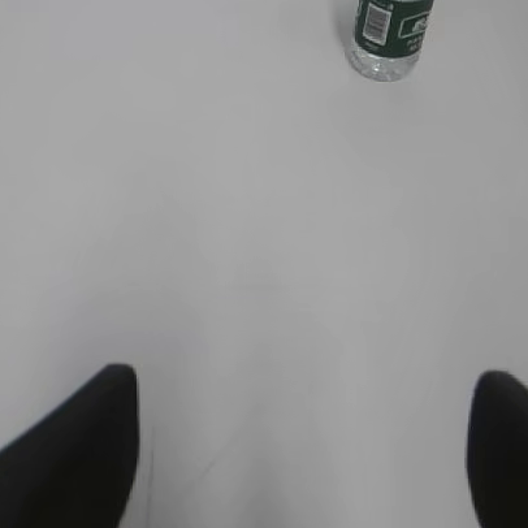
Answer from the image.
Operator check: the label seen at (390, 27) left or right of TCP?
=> right
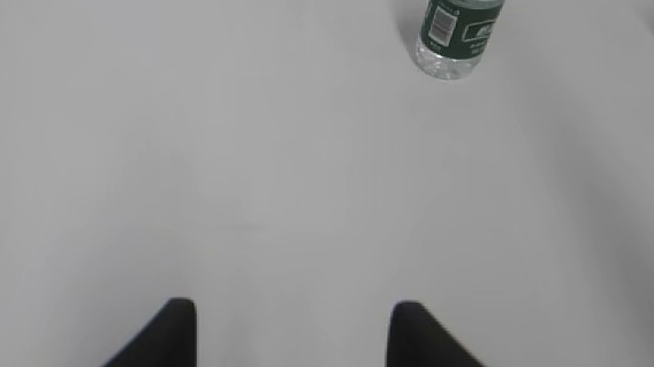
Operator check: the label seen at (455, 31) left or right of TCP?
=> right
